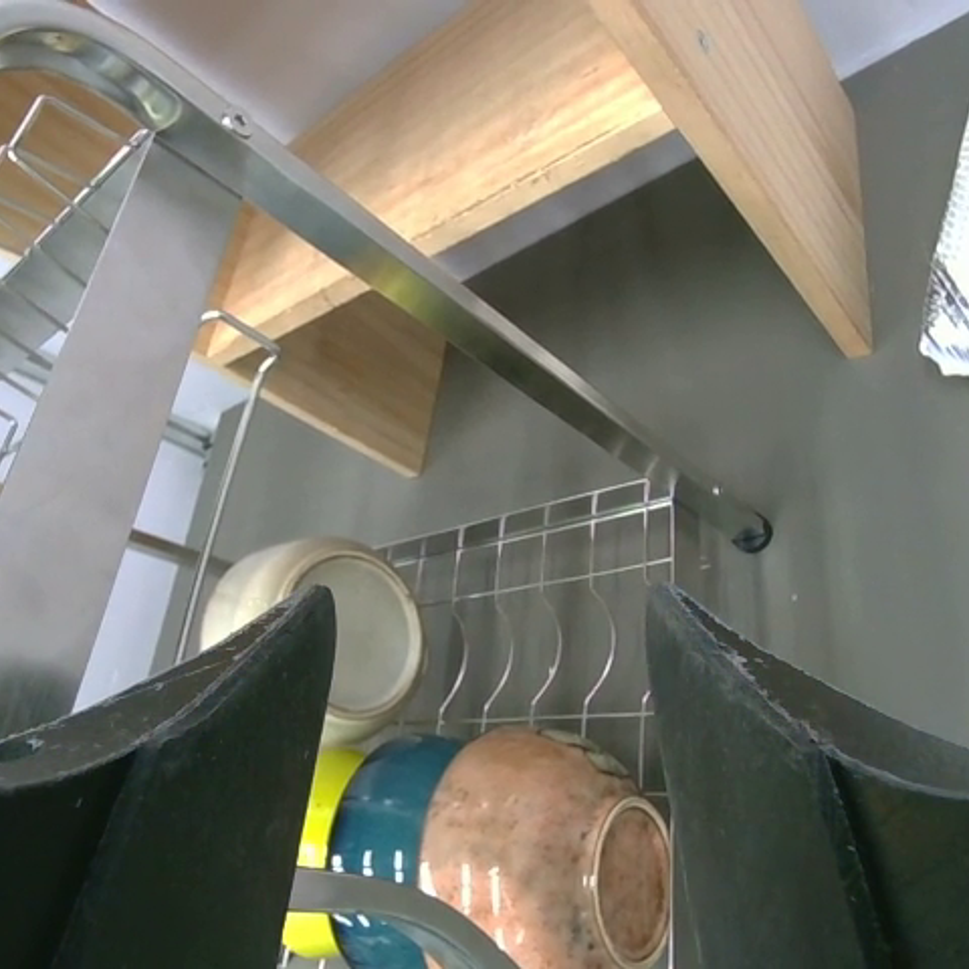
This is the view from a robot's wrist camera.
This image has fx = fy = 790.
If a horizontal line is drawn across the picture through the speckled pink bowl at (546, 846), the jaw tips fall above it.
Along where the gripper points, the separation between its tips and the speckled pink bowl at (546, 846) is 1.0 centimeters.
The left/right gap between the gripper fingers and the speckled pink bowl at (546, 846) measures 1.8 centimeters right.
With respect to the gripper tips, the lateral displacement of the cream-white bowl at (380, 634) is 7.7 centimeters left.
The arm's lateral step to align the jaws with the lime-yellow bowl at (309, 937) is 10.0 centimeters left.
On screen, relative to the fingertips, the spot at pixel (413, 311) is higher.
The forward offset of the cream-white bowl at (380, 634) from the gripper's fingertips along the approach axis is 17.5 centimeters.
